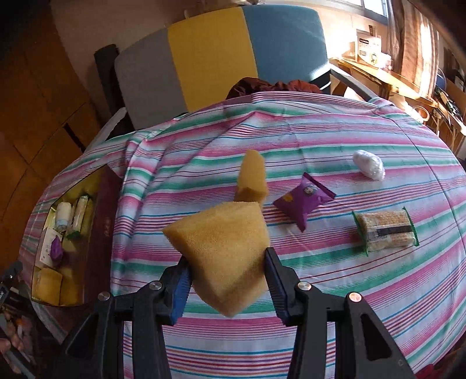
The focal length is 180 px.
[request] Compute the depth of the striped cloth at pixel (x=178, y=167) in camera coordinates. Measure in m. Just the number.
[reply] 0.306
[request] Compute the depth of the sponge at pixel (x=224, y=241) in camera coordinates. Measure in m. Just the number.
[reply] 0.097
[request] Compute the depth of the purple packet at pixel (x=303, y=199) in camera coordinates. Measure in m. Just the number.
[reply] 0.195
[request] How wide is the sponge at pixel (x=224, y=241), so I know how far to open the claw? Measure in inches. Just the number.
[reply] 2.1
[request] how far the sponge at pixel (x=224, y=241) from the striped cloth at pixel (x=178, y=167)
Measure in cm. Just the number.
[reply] 24.2
